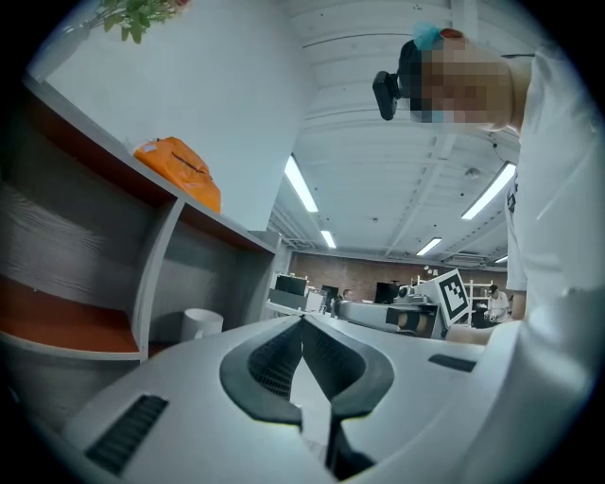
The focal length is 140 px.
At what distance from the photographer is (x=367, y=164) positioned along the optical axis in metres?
1.760

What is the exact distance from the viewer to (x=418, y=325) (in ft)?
0.445

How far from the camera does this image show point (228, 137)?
1.085 ft

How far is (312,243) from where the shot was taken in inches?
195.35

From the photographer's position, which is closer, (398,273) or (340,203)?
(340,203)

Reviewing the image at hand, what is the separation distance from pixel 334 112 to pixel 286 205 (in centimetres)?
224.2

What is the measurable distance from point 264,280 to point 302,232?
420.2 cm

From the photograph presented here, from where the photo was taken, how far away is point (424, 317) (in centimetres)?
13.5

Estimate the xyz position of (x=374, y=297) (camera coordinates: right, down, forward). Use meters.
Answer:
(2.368, 1.794, 4.267)

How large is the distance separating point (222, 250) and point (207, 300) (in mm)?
139

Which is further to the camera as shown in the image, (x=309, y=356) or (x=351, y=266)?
(x=351, y=266)

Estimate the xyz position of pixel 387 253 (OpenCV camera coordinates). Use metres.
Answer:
(2.750, 0.348, 4.279)

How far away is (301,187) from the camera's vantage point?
1937 millimetres

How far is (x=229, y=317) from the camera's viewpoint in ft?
1.187

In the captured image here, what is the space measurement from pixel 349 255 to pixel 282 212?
278.7 cm

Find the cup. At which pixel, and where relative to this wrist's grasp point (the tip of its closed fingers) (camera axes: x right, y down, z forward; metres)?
(200, 324), offset (-0.197, 0.098, 0.099)

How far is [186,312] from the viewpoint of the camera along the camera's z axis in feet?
0.748

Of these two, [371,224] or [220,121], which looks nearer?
[220,121]
